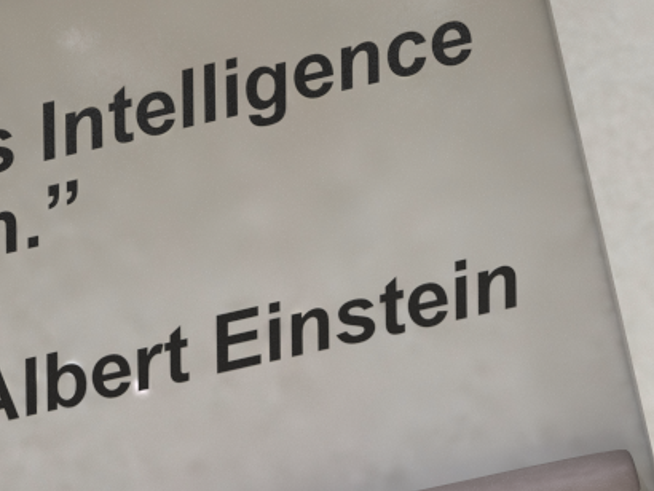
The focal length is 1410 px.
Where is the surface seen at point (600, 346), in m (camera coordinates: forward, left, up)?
(7.00, -1.37, -0.51)

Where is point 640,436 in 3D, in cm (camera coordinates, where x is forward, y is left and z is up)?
(698, -157, -96)

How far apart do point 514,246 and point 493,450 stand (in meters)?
1.04

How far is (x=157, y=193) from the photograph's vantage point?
7363 mm

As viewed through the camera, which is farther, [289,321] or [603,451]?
[289,321]

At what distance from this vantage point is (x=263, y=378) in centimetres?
729

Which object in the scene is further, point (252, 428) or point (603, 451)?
point (252, 428)

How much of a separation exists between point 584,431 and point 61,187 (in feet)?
9.68

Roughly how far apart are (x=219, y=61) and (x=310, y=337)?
1.48 meters

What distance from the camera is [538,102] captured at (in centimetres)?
703

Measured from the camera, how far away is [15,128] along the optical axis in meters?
7.48

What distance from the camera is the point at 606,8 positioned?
614 centimetres

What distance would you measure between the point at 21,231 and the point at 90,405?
962 mm

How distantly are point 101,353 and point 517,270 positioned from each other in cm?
218

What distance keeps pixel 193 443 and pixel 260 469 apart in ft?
1.21

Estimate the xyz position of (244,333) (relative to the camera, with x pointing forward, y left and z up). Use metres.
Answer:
(7.30, 0.41, -0.45)

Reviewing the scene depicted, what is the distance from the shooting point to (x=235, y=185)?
7.30 m

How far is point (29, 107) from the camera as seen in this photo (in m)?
7.47

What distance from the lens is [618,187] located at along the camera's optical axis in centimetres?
614

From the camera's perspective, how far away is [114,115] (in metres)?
7.39
